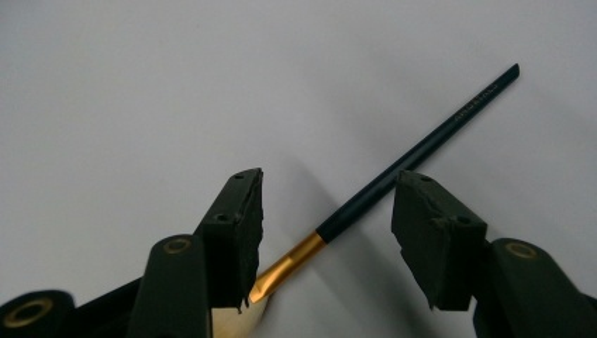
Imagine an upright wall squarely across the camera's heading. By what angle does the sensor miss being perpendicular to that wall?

About 21 degrees

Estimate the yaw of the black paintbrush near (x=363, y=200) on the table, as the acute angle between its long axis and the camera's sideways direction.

About 39 degrees

